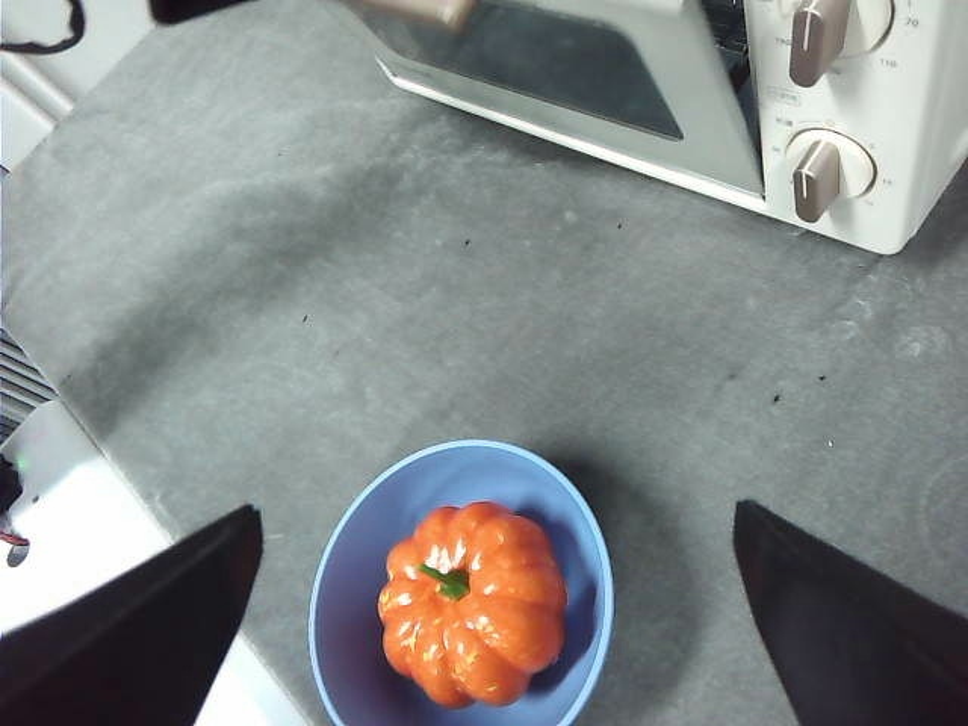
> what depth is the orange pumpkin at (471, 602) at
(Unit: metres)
0.272 m
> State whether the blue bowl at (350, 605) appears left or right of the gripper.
left
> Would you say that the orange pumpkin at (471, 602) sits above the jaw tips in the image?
no
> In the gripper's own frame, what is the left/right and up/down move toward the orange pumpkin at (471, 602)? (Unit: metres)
left by 0.011 m / down by 0.116 m
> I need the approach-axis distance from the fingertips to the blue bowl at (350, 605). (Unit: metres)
0.146 m
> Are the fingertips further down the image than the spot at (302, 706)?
no
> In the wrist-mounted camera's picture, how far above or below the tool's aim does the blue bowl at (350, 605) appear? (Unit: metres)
down by 0.144 m
